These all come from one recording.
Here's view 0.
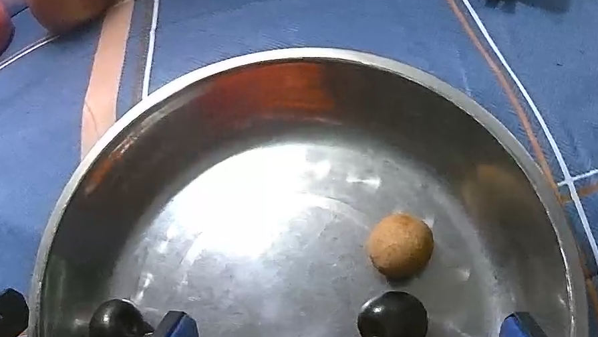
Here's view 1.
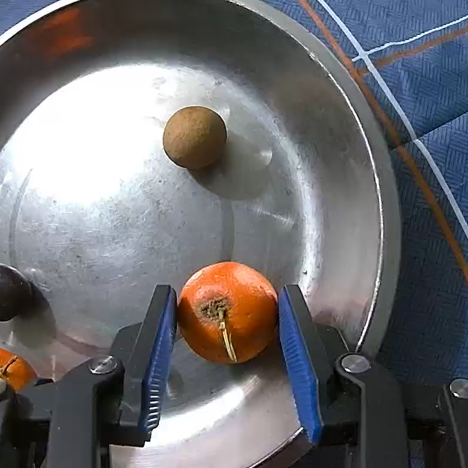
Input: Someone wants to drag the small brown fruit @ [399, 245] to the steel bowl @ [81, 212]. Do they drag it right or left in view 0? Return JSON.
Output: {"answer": "left"}
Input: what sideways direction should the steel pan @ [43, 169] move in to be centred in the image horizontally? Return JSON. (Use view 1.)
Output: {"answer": "right"}
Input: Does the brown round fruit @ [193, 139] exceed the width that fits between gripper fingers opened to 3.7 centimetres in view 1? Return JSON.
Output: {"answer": false}
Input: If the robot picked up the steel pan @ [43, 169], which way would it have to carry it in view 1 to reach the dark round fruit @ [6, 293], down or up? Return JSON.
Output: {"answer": "down"}
